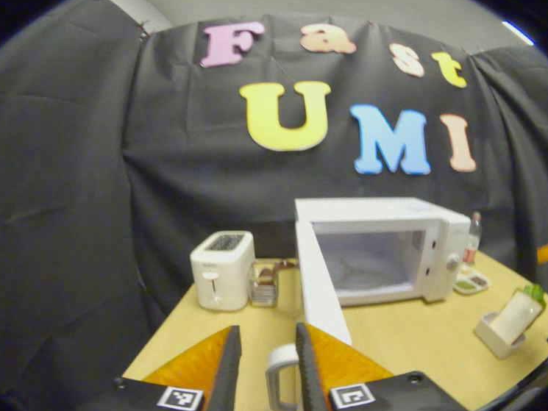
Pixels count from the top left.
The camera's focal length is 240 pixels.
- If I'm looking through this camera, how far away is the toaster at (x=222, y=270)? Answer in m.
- about 0.517 m
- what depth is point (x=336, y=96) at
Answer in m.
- about 0.848 m
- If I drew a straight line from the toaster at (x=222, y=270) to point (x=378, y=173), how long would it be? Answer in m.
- about 0.715 m
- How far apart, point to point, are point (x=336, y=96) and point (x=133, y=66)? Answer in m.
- about 0.894 m
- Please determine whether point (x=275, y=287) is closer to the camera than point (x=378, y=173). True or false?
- true
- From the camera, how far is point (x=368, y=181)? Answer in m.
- about 0.870 m
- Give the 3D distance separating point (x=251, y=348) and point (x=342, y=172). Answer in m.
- about 0.734 m
